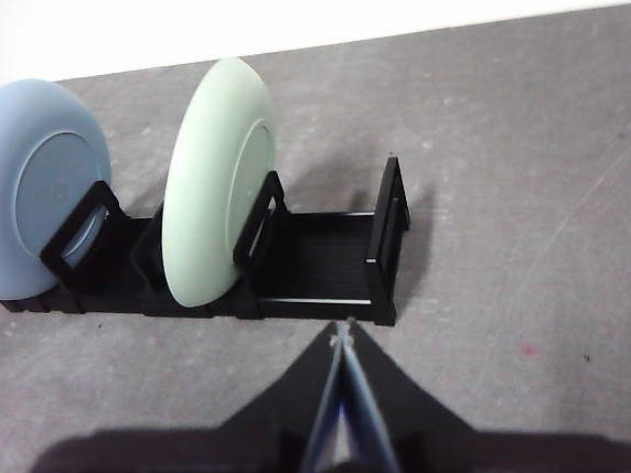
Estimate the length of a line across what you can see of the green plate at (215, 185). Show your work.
Actual size ≈ 18.0 cm
Opposite edges: (177, 299), (253, 69)
Size in pixels = √((253 − 177)² + (299 − 69)²) = 242 px
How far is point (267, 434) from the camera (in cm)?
5.7
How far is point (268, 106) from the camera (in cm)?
39.8
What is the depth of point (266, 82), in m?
0.740
